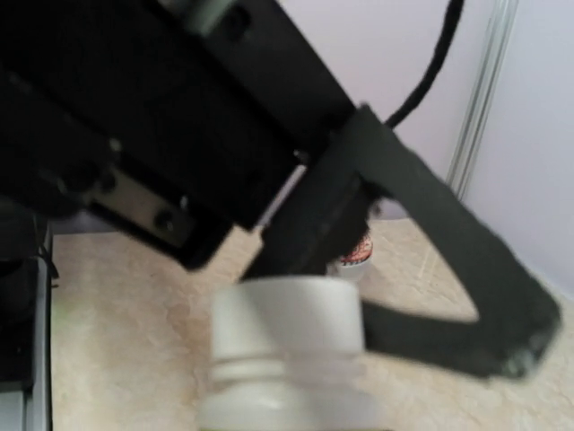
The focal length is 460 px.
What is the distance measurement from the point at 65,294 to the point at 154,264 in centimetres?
11.9

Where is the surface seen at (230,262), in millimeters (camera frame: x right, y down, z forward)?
(-67, 60, 585)

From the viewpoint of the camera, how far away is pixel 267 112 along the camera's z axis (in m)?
0.11

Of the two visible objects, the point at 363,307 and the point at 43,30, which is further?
the point at 363,307

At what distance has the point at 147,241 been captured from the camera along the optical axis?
118 mm

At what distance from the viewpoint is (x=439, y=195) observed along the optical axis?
0.10 m

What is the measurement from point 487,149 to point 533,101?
13.4cm

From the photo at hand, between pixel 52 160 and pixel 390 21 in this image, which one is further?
pixel 390 21

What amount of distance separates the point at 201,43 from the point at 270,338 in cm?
6.0

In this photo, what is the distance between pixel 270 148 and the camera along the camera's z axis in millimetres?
120

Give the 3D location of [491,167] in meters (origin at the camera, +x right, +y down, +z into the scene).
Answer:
(0.400, -0.092, 0.825)

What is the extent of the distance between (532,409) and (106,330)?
438 millimetres

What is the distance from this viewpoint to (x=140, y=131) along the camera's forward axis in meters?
0.09

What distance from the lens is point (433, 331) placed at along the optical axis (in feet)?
0.29

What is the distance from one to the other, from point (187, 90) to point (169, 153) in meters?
0.01

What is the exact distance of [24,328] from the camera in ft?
1.29

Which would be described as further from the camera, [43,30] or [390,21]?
[390,21]

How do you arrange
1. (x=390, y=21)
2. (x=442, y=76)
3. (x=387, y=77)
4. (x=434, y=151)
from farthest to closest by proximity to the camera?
(x=434, y=151) > (x=442, y=76) > (x=387, y=77) > (x=390, y=21)

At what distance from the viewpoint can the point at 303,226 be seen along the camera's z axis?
0.12m

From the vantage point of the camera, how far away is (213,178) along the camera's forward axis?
11.1cm

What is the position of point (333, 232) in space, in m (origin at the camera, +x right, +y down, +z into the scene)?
(0.013, 0.004, 0.116)

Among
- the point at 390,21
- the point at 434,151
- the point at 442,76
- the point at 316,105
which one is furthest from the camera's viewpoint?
the point at 434,151

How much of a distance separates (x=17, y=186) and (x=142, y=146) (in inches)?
1.05
